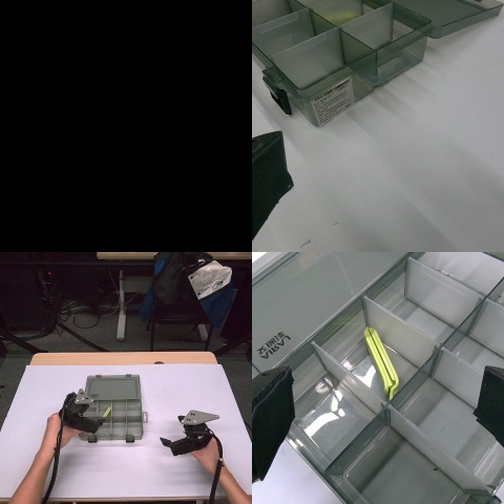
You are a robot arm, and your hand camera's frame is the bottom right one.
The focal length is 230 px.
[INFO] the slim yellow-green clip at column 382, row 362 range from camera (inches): 6.5
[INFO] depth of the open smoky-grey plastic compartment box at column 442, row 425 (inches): 6.2
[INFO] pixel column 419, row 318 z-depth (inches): 7.7
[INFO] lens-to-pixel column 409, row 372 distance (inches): 6.9
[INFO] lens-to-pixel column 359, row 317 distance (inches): 7.5
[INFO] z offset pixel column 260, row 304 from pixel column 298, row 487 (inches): 2.6
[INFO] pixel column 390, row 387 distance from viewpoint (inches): 6.2
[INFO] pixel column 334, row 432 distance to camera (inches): 6.3
